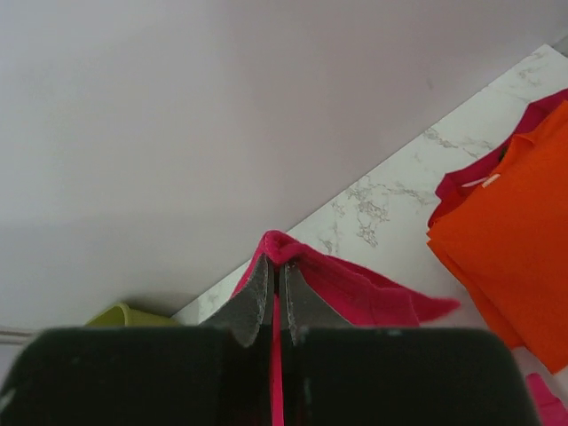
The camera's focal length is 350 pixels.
Find which of the spot at pixel (374, 151) and the spot at pixel (45, 90) lies farther from the camera. -> the spot at pixel (374, 151)
As seen in the photo, which lies farther from the camera: the spot at pixel (513, 286) or the spot at pixel (419, 85)? -> the spot at pixel (419, 85)
I'm wondering how far the spot at pixel (482, 170) is from the spot at pixel (548, 43). -> 21.7 cm
the spot at pixel (482, 170) or the spot at pixel (45, 233) nearer to camera -> the spot at pixel (482, 170)
I'm wondering how far the spot at pixel (419, 85) is from the spot at pixel (45, 90). -> 49.6 cm
Find the distance between the spot at pixel (548, 43) and the camera. -> 50.6 cm
